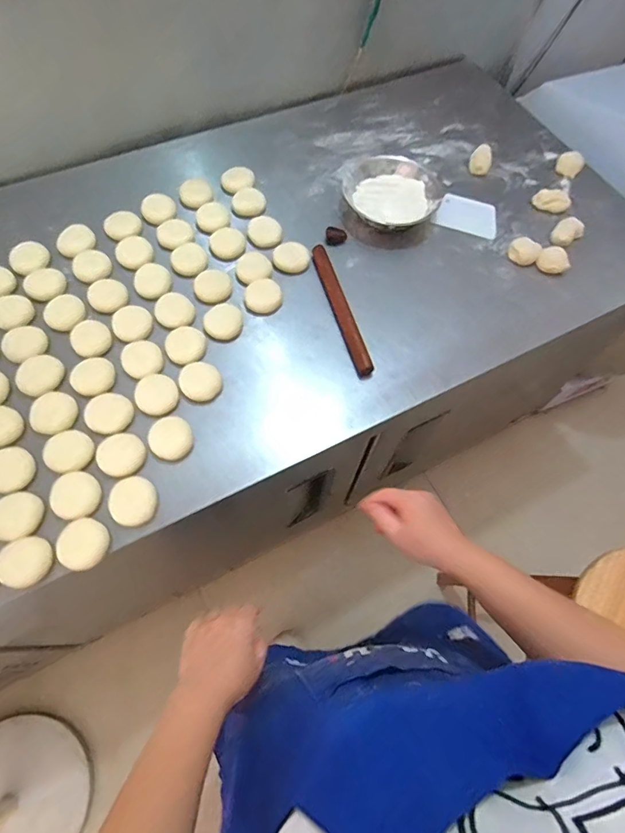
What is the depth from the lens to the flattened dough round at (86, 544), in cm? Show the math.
Edges: (55, 544), (110, 544)
True size across the view ≈ 7.4 cm
Apparent size = 110 - 55 = 55 px
Focal length ≈ 460 px
Distance = focal length × true size / apparent size = 460 × 7.4 / 55 = 61.9 cm
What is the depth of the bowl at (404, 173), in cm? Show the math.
Edges: (342, 192), (444, 192)
True size across the view ≈ 20.6 cm
Apparent size = 444 - 342 = 102 px
Distance = focal length × true size / apparent size = 460 × 20.6 / 102 = 92.9 cm
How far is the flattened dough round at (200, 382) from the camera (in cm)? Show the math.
Edges: (178, 382), (223, 382)
True size across the view ≈ 7.2 cm
Apparent size = 223 - 178 = 45 px
Distance = focal length × true size / apparent size = 460 × 7.2 / 45 = 73.6 cm
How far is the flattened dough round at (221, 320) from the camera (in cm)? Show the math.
Edges: (203, 322), (243, 322)
True size across the view ≈ 6.9 cm
Apparent size = 243 - 203 = 40 px
Distance = focal length × true size / apparent size = 460 × 6.9 / 40 = 79.3 cm
